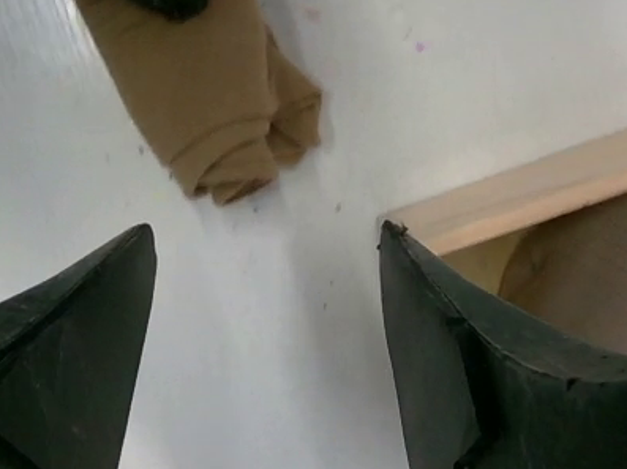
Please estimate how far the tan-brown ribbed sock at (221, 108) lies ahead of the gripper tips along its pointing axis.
About 5.3 centimetres along the axis.
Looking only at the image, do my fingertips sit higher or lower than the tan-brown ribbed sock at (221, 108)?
In the image, the fingertips appear lower than the tan-brown ribbed sock at (221, 108).
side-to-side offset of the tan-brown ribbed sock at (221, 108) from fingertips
For the tan-brown ribbed sock at (221, 108): 1.5 centimetres left.
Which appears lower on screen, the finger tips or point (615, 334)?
In the picture, point (615, 334) appears lower than the finger tips.
